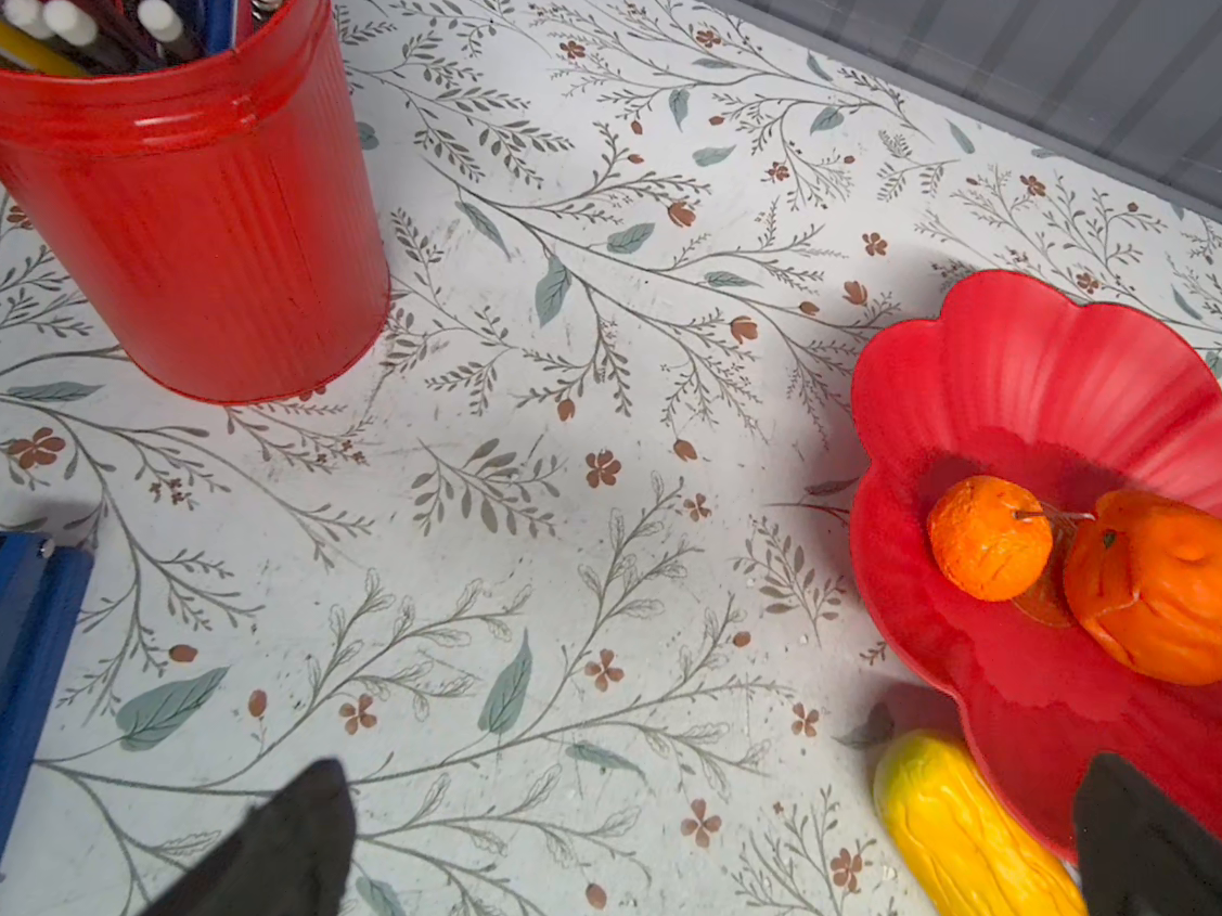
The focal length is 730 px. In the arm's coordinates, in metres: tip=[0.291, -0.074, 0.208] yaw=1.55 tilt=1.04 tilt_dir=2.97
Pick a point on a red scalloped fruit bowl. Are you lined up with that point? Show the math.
Red scalloped fruit bowl: at (1062, 396)
Going straight down, the gripper lands at: (564, 848)
Error right in the image ≈ 0.241 m
Error up in the image ≈ 0.193 m
Image right, in the arm's axes = (cos(yaw), sin(yaw)) = (cos(1.55), sin(1.55)) = (0.021, 1.000)
Image up, in the arm's axes = (-sin(yaw), cos(yaw)) = (-1.000, 0.021)
Move = error right · image right + error up · image up = 0.241 · (0.021, 1.000) + 0.193 · (-1.000, 0.021) = (-0.188, 0.245) m
Target = tip + move = (0.291, -0.074) + (-0.188, 0.245) = (0.103, 0.171) m
Length of the move = √((-0.188)² + 0.245²) = 0.309 m
Lined up (within 0.02 m)? 0.309 ≥ 0.02, so no
